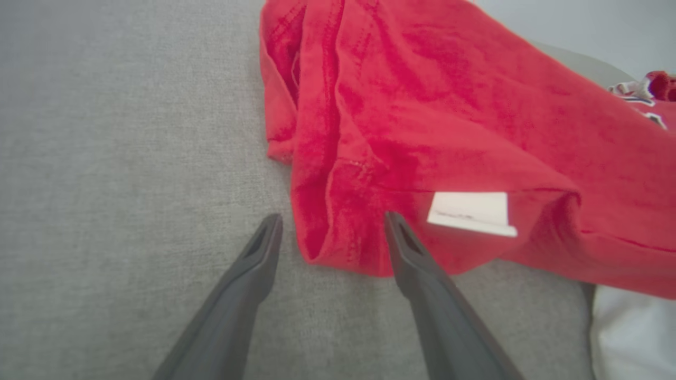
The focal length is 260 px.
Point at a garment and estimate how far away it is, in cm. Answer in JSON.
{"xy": [421, 106], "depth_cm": 13.3}
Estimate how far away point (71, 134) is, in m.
0.109
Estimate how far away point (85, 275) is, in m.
0.084
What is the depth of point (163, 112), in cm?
12.7
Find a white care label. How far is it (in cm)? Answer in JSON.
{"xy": [472, 211], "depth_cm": 9.5}
